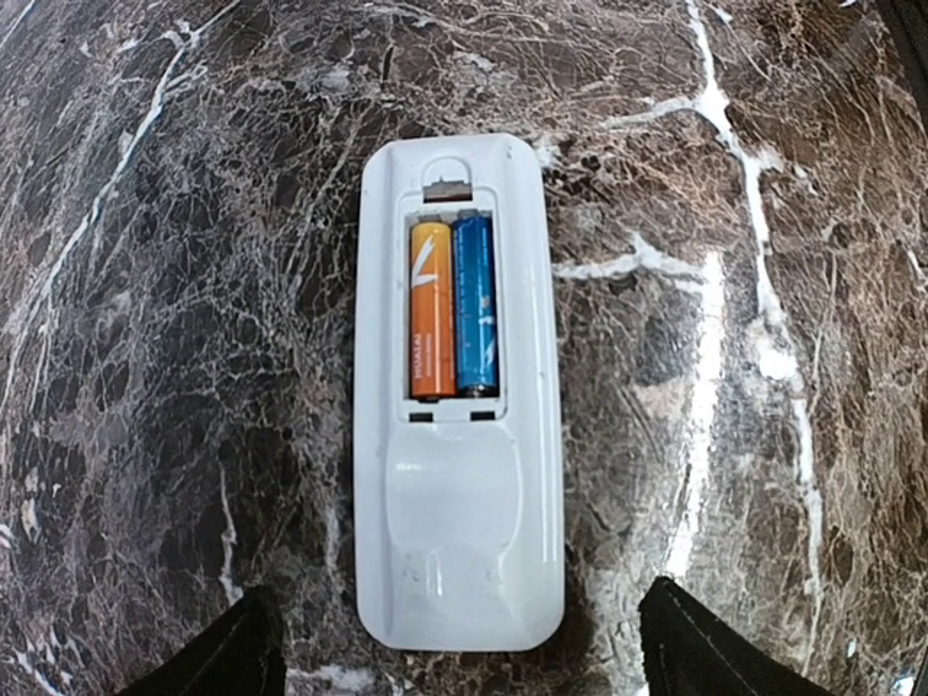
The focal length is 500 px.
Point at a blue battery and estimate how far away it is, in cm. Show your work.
Pixel: (471, 232)
Edges: (471, 216), (478, 396)
Span in pixels = sqrt((478 - 471)^2 + (396 - 216)^2) = 180 px
Physical span: about 4.3 cm
Depth = focal length * physical span / span in pixels = 500 * 4.3 / 180 = 11.9 cm
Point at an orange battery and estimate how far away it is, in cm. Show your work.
Pixel: (429, 260)
Edges: (428, 222), (432, 397)
Span in pixels = sqrt((432 - 428)^2 + (397 - 222)^2) = 175 px
Physical span: about 4.3 cm
Depth = focal length * physical span / span in pixels = 500 * 4.3 / 175 = 12.3 cm
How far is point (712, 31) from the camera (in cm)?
14.8
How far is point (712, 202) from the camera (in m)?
0.134
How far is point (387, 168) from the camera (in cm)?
12.6
